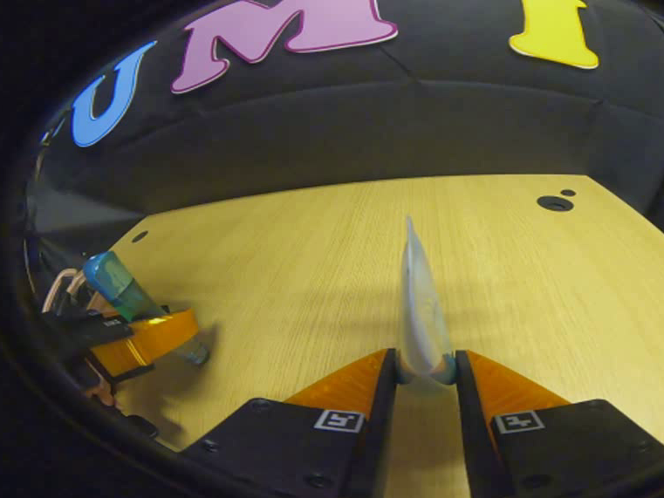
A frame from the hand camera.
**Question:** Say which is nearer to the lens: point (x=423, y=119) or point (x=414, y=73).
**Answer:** point (x=414, y=73)

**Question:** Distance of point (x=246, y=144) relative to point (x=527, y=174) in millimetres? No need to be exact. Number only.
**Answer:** 560

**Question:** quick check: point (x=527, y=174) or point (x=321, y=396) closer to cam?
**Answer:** point (x=321, y=396)

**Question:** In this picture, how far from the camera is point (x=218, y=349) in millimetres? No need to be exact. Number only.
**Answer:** 218

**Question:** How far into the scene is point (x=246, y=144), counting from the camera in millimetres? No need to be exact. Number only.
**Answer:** 462

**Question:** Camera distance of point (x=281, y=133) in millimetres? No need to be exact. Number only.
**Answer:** 436

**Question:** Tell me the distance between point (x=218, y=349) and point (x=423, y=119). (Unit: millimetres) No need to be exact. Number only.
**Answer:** 455

